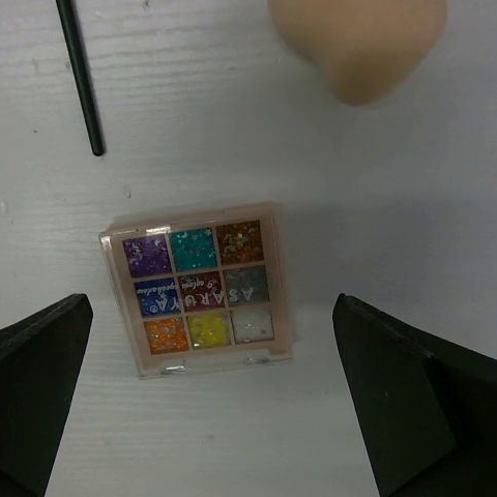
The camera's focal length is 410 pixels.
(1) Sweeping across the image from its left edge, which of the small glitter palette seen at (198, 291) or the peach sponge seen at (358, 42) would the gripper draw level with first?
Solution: the small glitter palette
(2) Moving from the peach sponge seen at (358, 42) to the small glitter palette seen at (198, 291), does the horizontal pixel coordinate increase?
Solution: no
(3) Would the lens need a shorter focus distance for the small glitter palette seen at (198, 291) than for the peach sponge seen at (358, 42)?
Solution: no
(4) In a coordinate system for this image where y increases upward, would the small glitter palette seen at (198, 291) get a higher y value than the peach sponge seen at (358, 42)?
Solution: no
